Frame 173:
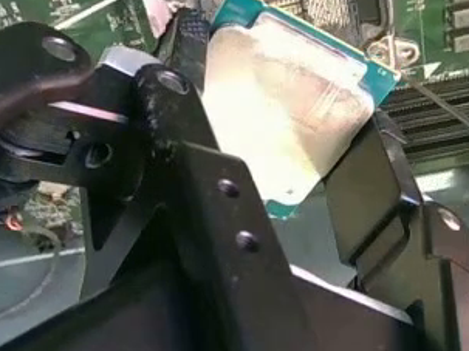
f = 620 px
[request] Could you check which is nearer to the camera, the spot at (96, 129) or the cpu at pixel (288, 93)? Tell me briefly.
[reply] The spot at (96, 129), by the look of it.
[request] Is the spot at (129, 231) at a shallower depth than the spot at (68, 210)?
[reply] Yes.
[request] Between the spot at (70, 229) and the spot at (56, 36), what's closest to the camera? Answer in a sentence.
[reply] That's the spot at (56, 36).
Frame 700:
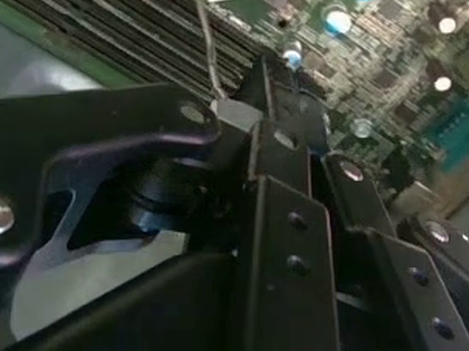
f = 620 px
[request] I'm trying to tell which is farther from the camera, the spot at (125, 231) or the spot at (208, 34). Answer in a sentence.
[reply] The spot at (208, 34) is the more distant one.
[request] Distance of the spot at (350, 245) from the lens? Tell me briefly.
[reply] Somewhere near 4.1 inches.
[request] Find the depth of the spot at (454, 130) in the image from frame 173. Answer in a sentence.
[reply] The spot at (454, 130) in the image from frame 173 sits about 10.3 inches away.
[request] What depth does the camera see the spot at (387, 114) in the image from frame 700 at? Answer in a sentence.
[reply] It's roughly 9.0 inches from the lens.
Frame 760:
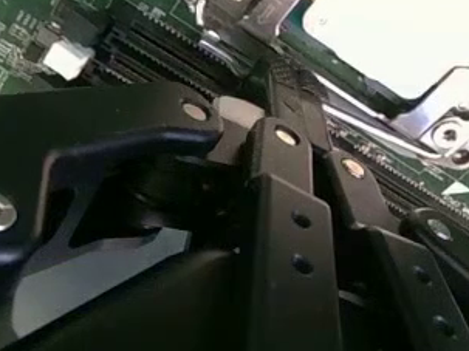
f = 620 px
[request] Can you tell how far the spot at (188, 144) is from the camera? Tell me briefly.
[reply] Around 4.2 inches.
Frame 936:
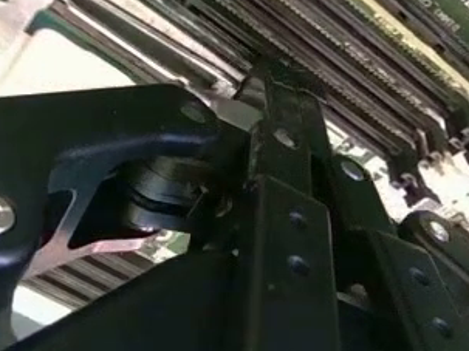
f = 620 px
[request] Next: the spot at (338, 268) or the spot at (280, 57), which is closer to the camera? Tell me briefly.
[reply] The spot at (338, 268), by the look of it.
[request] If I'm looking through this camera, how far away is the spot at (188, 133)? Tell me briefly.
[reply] 4.1 inches or so.
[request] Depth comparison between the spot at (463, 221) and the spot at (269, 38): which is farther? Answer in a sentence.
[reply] I think the spot at (463, 221).
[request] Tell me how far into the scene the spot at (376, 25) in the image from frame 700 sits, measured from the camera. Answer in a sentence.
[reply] The camera is 8.2 inches from the spot at (376, 25) in the image from frame 700.
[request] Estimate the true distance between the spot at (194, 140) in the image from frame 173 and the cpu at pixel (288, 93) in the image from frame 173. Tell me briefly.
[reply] Estimated: 1.9 inches.
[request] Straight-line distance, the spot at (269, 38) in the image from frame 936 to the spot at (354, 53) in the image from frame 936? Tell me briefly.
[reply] Roughly 0.8 inches.
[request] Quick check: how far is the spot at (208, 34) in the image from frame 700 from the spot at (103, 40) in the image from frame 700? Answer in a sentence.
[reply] They're about 1.5 inches apart.
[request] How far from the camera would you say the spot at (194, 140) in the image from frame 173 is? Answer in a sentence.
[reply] It's 3.8 inches away.
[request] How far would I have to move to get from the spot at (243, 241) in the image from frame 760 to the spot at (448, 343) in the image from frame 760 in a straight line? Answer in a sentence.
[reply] The distance is about 1.2 inches.
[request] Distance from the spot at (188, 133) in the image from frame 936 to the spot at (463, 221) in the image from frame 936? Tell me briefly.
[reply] Roughly 4.7 inches in a straight line.
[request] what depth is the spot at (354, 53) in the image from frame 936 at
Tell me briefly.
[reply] 6.1 inches from the camera.
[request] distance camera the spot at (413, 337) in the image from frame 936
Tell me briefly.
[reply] About 3.2 inches from the camera.
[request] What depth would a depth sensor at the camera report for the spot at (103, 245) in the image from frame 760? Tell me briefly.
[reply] 4.1 inches, roughly.
